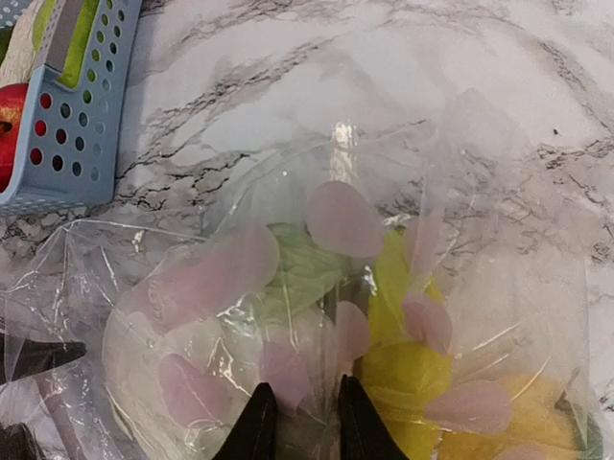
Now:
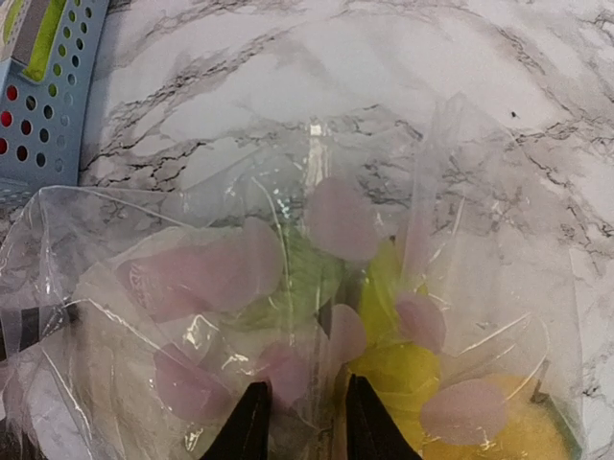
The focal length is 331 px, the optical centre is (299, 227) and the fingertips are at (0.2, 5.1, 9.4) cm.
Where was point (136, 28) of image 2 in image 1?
[171, 32]
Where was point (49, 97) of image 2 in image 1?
[84, 104]
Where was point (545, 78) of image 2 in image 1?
[585, 94]
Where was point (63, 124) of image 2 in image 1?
[99, 131]
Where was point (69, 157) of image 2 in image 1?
[105, 165]
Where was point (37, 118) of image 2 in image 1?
[72, 126]
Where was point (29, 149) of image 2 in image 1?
[64, 158]
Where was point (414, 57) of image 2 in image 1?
[459, 71]
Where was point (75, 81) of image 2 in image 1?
[109, 87]
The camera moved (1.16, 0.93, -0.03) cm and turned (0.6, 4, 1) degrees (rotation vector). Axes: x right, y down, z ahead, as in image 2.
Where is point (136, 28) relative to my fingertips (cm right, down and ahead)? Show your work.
Same point in image 1: (171, 32)
Lens distortion: too large to triangulate
Depth ≈ 18.9 cm
Right of the camera ≈ -11.8 cm
Down from the camera ≈ -14.4 cm
Offset = (right, down, depth) - fingertips = (-11.8, -14.4, 18.9) - (0.2, 5.1, 9.4) = (-12.0, -19.5, 9.5) cm
Would the fingertips close on that exact spot? no
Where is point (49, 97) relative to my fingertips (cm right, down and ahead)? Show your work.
Same point in image 1: (84, 104)
Lens distortion: too large to triangulate
Depth ≈ 14.6 cm
Right of the camera ≈ -14.8 cm
Down from the camera ≈ -7.7 cm
Offset = (right, down, depth) - fingertips = (-14.8, -7.7, 14.6) - (0.2, 5.1, 9.4) = (-15.0, -12.8, 5.2) cm
Would the fingertips close on that exact spot? no
